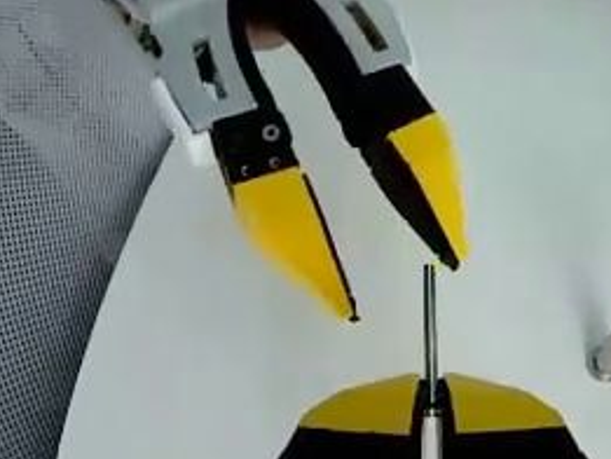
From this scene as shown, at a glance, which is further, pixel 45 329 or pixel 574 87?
pixel 574 87

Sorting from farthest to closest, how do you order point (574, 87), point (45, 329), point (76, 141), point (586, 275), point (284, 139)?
point (574, 87) → point (76, 141) → point (45, 329) → point (586, 275) → point (284, 139)

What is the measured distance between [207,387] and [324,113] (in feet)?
0.668

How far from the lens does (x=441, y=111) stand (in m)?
0.327

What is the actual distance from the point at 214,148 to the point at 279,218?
0.104ft

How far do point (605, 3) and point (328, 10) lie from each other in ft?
1.451

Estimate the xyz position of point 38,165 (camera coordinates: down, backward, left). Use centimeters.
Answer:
(-3.2, -26.8, 16.3)

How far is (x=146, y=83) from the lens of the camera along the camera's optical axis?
0.344 m

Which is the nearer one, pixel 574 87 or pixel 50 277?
pixel 50 277

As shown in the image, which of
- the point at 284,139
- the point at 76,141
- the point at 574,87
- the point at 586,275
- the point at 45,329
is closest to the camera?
the point at 284,139

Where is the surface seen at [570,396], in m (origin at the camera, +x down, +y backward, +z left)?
(0.078, -0.187, -0.111)

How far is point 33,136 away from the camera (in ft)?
0.875

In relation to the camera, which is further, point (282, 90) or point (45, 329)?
point (282, 90)

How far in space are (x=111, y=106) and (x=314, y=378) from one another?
225 mm

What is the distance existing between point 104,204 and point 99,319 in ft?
0.287

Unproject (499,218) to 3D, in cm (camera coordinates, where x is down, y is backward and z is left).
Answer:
(-0.4, -25.9, -10.6)

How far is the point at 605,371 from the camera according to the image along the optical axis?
185 millimetres

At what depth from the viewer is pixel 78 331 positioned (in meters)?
0.273

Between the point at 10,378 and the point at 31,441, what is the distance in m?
0.034

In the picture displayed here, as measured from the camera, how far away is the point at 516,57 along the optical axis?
0.365 metres

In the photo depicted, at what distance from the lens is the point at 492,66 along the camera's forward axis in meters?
0.358

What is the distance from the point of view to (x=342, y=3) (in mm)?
164

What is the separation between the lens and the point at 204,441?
201 mm
